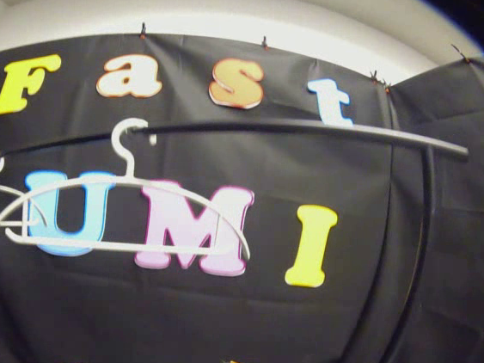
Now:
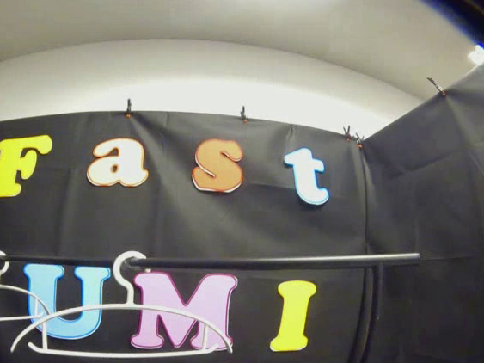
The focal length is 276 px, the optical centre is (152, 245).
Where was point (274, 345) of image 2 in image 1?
[289, 277]
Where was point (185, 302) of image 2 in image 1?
[196, 216]
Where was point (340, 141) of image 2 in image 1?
[366, 82]
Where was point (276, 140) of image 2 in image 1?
[299, 67]
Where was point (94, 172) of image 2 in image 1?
[105, 84]
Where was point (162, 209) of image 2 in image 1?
[175, 119]
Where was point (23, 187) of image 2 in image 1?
[29, 102]
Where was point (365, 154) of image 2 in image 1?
[392, 98]
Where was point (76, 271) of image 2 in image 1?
[81, 178]
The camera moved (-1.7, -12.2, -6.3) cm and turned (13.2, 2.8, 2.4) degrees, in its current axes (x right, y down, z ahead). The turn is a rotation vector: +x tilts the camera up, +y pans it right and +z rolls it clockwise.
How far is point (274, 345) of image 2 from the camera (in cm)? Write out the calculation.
Match in image 1: (289, 277)
Lens distortion: too large to triangulate
Depth ≈ 87.6 cm
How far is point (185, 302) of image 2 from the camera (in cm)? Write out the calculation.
Match in image 1: (196, 216)
Lens distortion: too large to triangulate
Depth ≈ 91.8 cm
